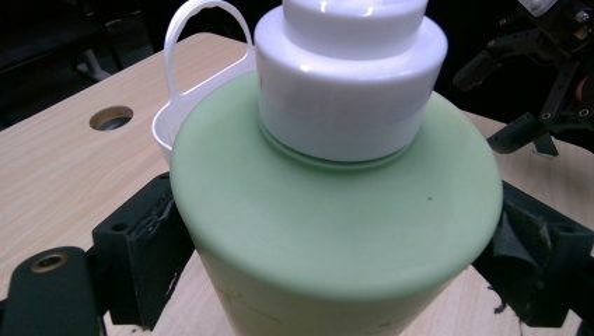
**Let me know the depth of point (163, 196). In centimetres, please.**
Approx. 7.5 cm.

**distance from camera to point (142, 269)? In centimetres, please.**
Approx. 6.4 cm.

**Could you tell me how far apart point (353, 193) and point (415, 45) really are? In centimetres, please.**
Approx. 2.9 cm.

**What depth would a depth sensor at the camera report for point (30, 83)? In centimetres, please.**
Approx. 148.9 cm.

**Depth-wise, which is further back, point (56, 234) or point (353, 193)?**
Point (56, 234).

